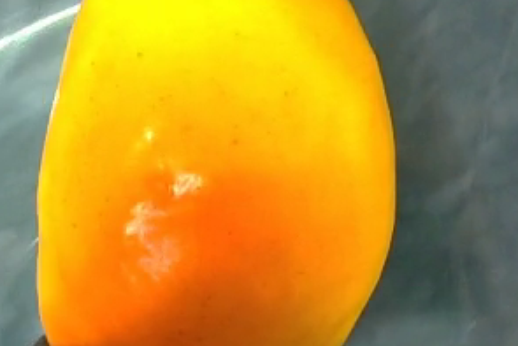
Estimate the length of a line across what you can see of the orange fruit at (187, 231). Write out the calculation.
Real size ≈ 5.9 cm
Opposite edges: (39, 197), (378, 275)
Size in pixels = √((378 - 39)² + (275 - 197)²) = 348 px
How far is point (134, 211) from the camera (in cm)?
10.4
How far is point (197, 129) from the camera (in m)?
0.101
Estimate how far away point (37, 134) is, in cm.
18.1
